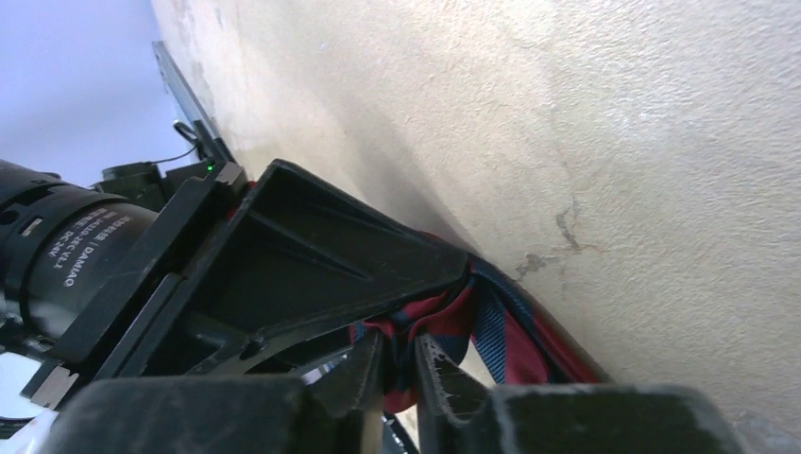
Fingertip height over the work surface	4.2 centimeters.
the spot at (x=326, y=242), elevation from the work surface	5.0 centimeters.
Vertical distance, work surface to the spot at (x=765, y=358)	0.0 centimeters.
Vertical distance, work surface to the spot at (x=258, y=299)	7.9 centimeters.
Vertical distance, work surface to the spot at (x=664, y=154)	0.0 centimeters.
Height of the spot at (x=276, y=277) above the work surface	7.1 centimeters.
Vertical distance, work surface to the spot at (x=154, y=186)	9.0 centimeters.
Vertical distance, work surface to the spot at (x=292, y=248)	6.2 centimeters.
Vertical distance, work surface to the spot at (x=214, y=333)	9.6 centimeters.
